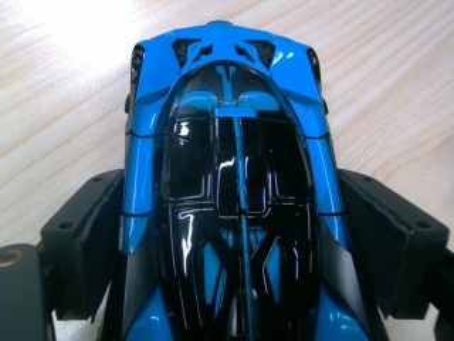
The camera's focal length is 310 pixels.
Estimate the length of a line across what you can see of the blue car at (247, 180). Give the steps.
Actual size ≈ 5.5 cm
Edges: (125, 180), (336, 180)
Size in pixels = 336 - 125 = 211 px
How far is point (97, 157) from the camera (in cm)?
11.8
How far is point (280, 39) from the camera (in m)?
0.10
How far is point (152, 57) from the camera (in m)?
0.10
